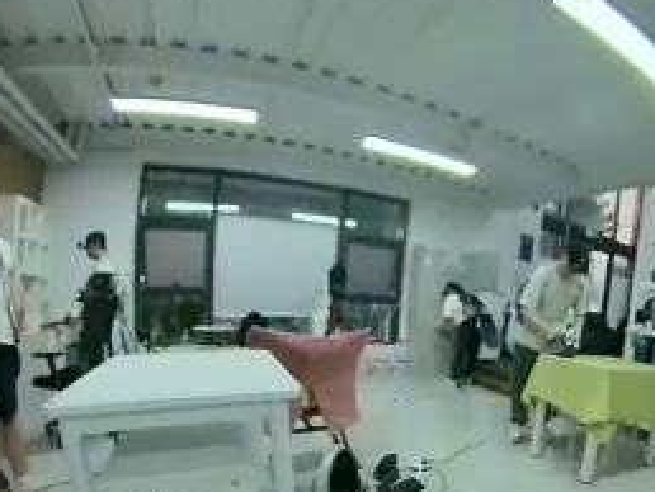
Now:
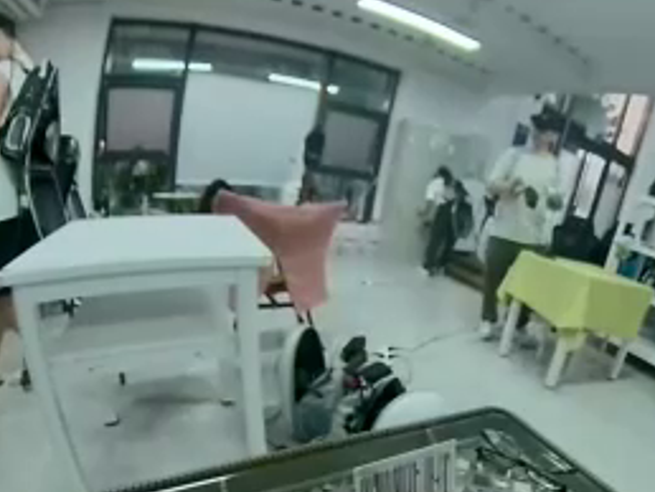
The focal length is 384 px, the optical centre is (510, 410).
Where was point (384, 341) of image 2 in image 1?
[417, 455]
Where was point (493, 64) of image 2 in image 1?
[491, 184]
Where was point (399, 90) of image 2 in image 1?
[410, 218]
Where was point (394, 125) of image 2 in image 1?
[410, 251]
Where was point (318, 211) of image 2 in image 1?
[346, 339]
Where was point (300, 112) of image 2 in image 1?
[323, 247]
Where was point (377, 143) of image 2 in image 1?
[396, 269]
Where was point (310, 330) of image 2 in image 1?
[345, 451]
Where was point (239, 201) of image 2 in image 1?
[271, 336]
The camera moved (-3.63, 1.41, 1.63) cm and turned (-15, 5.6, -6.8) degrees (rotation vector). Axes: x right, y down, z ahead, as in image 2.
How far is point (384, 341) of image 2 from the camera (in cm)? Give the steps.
In image 1: (417, 455)
Lens distortion: small
With the camera's turn undone = (417, 455) rotated by (15, -5.6, 6.8) degrees = (376, 340)
Disparity in x = 376 - 384 = -8 px, too small to triangulate
Depth ≈ 245.9 cm
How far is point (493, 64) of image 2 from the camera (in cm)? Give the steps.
In image 1: (491, 184)
Lens distortion: too large to triangulate
Depth ≈ 369.4 cm
